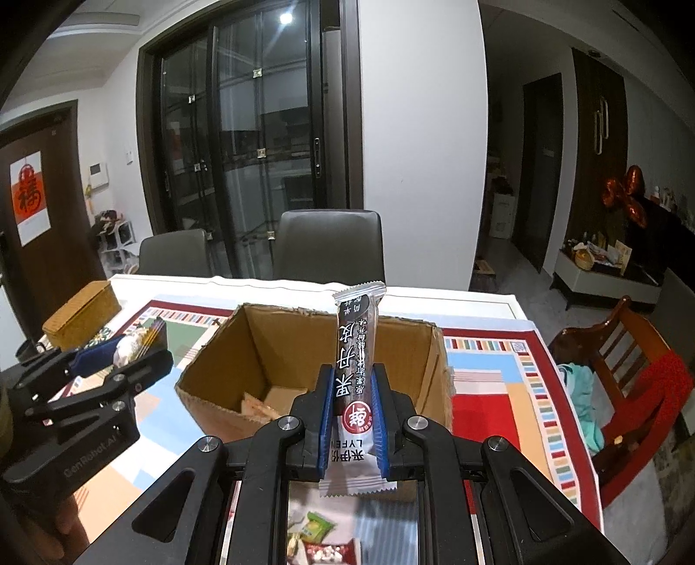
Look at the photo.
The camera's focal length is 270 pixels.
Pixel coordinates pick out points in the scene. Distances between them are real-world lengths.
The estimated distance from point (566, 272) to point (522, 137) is 6 ft.
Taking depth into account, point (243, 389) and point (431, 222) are 4 ft apart.
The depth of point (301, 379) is 1 ft.
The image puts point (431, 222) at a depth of 4 ft.
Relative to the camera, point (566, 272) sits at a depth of 5 ft.
